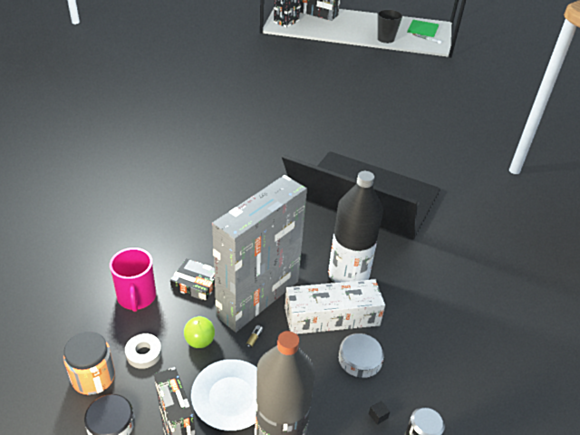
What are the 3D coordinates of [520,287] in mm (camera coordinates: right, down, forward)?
(512, 156, 1391)

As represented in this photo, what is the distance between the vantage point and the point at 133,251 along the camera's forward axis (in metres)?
1.279

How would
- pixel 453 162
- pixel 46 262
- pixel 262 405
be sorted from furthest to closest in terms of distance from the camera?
pixel 453 162 > pixel 46 262 > pixel 262 405

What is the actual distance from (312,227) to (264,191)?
1.159 ft

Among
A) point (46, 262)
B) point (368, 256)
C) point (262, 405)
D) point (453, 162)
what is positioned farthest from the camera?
point (453, 162)

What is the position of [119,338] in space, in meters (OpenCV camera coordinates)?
(-0.347, 0.246, 1.223)

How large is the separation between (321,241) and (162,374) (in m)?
0.600

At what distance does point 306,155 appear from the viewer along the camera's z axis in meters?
1.716

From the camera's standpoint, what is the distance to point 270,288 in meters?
1.275

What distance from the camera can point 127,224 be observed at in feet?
4.828

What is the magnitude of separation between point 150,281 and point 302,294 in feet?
1.038

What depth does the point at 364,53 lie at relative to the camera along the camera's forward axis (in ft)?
7.144

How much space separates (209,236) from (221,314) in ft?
0.841

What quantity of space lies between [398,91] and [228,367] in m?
1.171

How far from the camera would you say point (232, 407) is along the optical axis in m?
1.122

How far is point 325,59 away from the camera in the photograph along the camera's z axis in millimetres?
2136

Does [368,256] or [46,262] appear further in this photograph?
[46,262]

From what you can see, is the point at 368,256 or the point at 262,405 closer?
the point at 262,405

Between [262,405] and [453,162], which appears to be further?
[453,162]

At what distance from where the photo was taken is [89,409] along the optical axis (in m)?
1.066

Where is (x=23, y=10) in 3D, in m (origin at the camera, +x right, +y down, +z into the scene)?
(-1.042, -0.809, 2.327)

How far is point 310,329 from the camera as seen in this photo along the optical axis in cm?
125.6

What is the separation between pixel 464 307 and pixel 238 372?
51.3 centimetres
